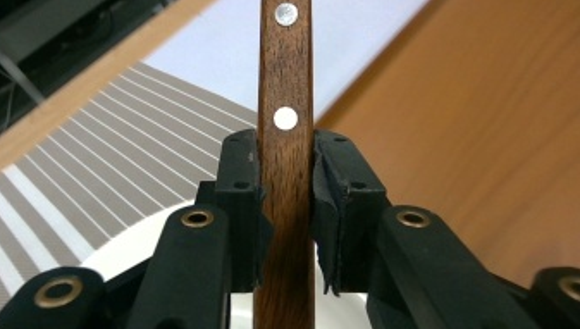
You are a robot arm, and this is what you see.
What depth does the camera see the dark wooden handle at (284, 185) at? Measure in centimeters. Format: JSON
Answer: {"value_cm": 10.2}
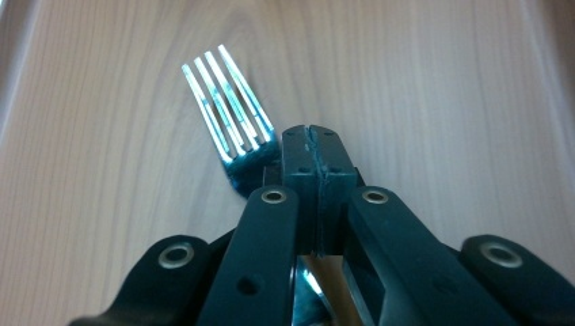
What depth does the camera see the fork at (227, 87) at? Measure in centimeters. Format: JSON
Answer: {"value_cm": 13.0}
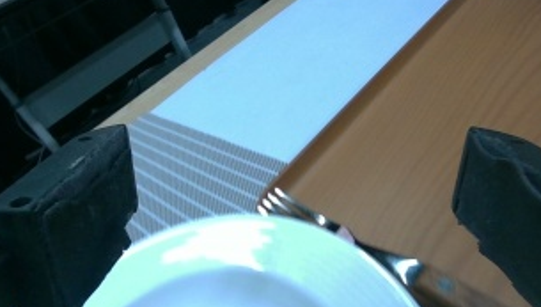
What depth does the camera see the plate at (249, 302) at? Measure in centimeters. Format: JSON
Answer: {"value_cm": 19.1}
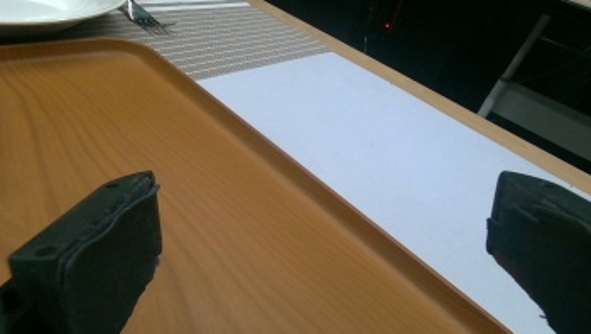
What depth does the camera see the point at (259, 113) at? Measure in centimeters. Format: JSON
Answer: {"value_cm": 30.1}
